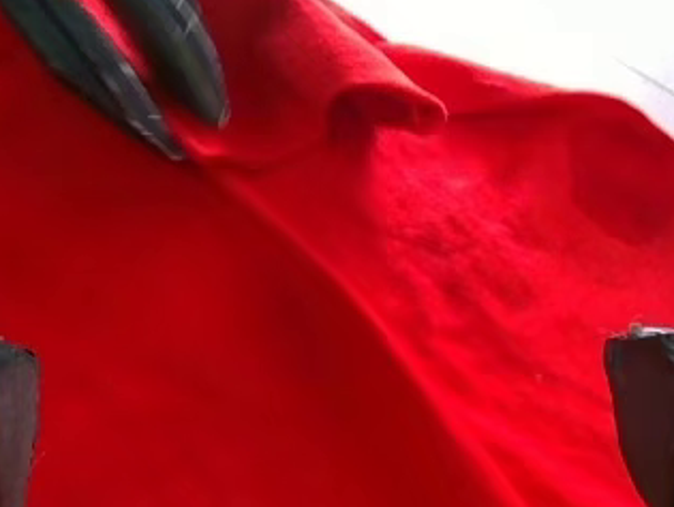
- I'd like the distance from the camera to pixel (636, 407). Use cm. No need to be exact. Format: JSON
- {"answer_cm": 10}
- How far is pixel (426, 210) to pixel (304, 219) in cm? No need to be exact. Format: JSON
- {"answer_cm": 4}
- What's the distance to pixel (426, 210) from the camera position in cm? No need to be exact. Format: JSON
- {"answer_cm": 24}
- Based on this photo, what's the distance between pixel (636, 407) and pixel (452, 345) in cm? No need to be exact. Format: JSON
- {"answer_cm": 12}
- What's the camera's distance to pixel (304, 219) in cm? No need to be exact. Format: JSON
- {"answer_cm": 23}
